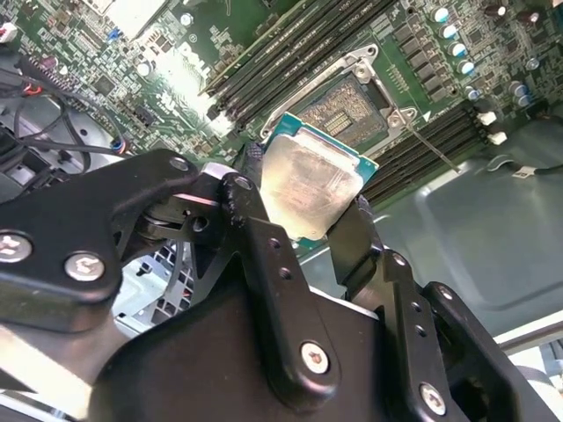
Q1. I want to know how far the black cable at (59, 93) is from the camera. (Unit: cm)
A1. 24.8

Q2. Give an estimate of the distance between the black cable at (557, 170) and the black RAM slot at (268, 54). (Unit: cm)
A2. 20.3

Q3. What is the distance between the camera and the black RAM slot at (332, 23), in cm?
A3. 22.3

